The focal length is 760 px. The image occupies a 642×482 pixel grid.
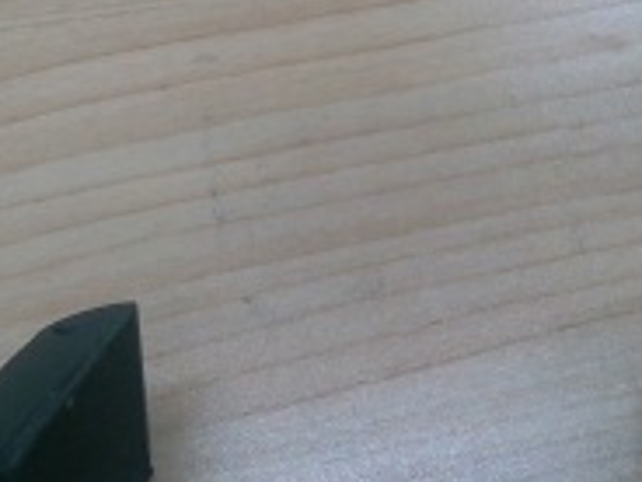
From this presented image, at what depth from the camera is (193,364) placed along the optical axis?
115mm

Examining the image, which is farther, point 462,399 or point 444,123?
point 444,123

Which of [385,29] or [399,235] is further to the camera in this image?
[385,29]

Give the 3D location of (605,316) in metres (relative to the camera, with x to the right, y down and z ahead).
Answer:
(0.045, 0.012, 0.118)

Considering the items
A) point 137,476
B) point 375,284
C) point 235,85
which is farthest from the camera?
point 235,85

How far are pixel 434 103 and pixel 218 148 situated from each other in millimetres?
40

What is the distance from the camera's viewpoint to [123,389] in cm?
8.4

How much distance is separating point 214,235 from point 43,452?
0.211 feet

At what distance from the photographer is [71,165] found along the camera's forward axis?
0.136 metres

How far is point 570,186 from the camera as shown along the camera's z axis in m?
0.131

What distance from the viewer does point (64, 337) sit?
0.272 ft

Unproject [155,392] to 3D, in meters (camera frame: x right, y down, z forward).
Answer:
(-0.025, 0.023, 0.113)

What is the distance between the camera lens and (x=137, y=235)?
0.419 feet

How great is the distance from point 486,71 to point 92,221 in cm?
7.7

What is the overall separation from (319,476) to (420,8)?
0.314 ft

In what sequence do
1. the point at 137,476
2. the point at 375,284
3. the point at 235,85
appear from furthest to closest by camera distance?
1. the point at 235,85
2. the point at 375,284
3. the point at 137,476

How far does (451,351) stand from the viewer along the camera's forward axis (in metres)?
0.115

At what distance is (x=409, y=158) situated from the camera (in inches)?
5.31

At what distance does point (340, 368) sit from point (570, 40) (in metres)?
0.082

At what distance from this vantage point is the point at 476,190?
0.131 metres

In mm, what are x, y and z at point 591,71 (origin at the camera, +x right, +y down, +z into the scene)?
(51, -32, 145)

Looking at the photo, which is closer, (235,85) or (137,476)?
(137,476)
